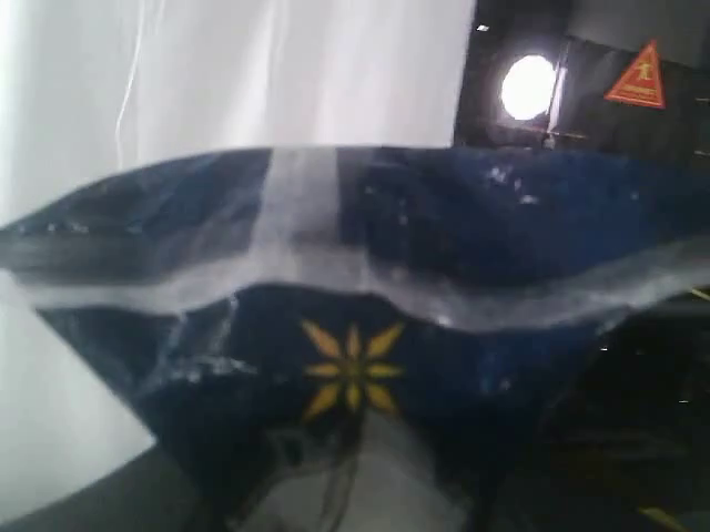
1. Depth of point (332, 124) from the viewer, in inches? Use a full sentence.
The z-distance from the camera to point (332, 124) is 29.0 inches.
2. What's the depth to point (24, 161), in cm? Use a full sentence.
Point (24, 161) is at a depth of 67.8 centimetres.
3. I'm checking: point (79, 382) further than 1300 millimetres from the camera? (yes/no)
no
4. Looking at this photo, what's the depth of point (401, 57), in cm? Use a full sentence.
The range from the camera to point (401, 57) is 73.7 centimetres.
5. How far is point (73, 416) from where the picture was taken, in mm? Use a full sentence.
Point (73, 416) sits 785 millimetres from the camera.
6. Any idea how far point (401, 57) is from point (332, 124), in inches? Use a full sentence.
The actual distance between point (401, 57) and point (332, 124) is close to 5.0 inches.
